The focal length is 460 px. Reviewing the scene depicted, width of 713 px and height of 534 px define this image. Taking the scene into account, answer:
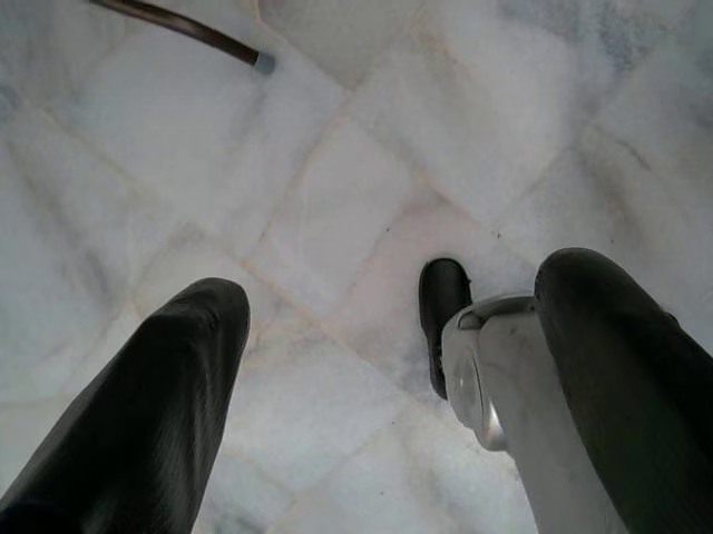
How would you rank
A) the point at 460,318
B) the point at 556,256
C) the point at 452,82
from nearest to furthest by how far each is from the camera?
the point at 556,256
the point at 460,318
the point at 452,82

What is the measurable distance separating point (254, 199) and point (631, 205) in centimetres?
51.1

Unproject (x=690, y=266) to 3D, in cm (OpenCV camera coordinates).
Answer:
(44.0, -0.1, 59.7)

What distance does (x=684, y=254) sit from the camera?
0.596 m

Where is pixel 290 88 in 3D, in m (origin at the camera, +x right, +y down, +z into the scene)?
(-0.096, -0.246, 0.617)

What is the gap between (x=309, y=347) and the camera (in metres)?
0.639

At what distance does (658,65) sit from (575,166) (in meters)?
0.166

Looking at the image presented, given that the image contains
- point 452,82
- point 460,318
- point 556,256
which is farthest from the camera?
point 452,82

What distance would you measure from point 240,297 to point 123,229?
0.643 metres

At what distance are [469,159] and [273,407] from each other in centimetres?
44.4

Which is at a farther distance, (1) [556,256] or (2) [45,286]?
(2) [45,286]

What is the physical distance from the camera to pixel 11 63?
0.649 metres

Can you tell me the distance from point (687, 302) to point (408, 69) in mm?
489

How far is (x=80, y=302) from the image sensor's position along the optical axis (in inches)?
26.16

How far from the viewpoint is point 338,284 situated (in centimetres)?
63.0

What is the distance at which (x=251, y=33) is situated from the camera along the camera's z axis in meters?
0.616

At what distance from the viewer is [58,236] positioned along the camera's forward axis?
0.662 metres

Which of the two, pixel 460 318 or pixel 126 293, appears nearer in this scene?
pixel 460 318

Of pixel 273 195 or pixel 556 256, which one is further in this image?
pixel 273 195

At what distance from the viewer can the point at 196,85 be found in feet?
2.054

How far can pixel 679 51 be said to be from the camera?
58.1 cm

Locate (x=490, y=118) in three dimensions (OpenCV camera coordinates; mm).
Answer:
(175, -200, 602)

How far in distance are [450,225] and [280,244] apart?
23.7 cm
